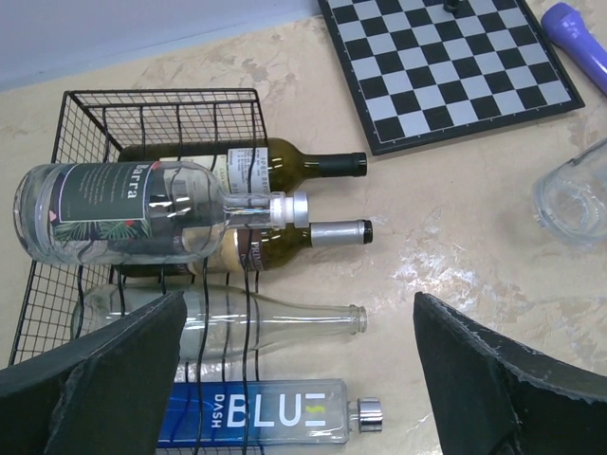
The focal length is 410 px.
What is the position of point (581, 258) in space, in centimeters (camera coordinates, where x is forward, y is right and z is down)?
(50.4, 35.8, 4.0)

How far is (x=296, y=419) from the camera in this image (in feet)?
1.244

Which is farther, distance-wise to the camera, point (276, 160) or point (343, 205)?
point (343, 205)

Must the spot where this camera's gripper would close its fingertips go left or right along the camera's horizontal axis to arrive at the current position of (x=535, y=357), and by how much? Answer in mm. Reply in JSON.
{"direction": "right", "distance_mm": 51}

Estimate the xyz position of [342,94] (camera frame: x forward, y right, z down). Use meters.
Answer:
(0.596, 0.058, -0.195)

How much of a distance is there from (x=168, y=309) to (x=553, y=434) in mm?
106

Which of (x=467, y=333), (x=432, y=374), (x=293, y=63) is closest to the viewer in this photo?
(x=467, y=333)

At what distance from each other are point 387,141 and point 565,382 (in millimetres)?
503

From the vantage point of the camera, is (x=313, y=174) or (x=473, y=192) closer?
(x=313, y=174)

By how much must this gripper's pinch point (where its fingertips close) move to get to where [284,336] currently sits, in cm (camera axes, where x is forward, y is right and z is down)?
(29.4, -1.9, 9.2)

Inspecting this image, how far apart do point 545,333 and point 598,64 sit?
39.7 cm

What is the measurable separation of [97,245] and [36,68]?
449 mm

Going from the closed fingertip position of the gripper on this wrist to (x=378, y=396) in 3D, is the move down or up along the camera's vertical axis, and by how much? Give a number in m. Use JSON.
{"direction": "down", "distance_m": 0.167}

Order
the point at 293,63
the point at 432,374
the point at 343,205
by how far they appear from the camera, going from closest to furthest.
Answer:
the point at 432,374
the point at 343,205
the point at 293,63

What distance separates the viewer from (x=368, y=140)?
547mm

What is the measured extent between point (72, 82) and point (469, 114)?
578 millimetres

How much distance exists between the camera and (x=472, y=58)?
589mm

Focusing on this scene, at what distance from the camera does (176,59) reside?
0.626 meters

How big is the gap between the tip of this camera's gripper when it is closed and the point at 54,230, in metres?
0.271

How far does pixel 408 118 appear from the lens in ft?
1.824

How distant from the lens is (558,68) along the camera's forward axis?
57.9cm

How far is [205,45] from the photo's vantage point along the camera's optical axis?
634mm

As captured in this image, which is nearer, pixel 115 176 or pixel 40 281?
pixel 115 176

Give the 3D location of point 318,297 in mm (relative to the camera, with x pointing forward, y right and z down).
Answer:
(498, 18, 85)

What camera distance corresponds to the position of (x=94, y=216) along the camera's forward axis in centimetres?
32.9

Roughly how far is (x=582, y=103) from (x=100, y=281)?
27.28 inches

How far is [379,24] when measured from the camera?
2.020 ft
